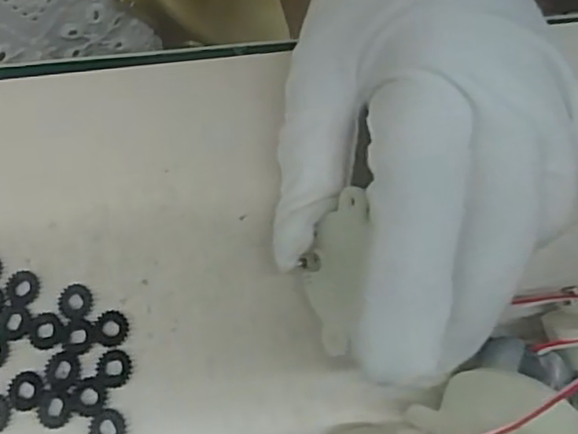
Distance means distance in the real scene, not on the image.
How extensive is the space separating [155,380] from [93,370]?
19 mm

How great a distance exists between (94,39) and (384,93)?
6.10 inches

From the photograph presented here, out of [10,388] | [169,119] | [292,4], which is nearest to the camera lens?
[10,388]

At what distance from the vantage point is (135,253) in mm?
197

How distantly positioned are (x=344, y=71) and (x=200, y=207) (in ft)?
0.21

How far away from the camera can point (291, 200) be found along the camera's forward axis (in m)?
0.19

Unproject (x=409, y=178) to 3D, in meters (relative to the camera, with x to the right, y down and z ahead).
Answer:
(0.028, -0.010, 0.157)

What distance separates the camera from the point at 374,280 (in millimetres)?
153

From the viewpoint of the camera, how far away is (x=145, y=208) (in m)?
0.20

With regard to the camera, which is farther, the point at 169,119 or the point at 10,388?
the point at 169,119

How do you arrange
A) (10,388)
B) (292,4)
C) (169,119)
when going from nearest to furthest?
(10,388) < (169,119) < (292,4)

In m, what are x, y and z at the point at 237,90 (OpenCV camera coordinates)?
(-0.020, -0.047, 0.223)

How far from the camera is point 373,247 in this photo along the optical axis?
0.15m

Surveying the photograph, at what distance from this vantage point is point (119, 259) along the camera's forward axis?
0.20 metres

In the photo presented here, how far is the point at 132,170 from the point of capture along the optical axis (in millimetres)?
206

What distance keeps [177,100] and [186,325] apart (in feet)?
0.26

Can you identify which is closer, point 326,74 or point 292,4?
point 326,74

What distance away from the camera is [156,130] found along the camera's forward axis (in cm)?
21.3

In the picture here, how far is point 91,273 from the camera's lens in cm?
19.4

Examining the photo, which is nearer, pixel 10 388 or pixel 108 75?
pixel 10 388

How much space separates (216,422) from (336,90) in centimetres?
10.0

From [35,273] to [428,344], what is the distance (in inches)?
4.63

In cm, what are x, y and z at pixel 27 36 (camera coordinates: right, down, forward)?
(-11.0, -7.5, 24.1)
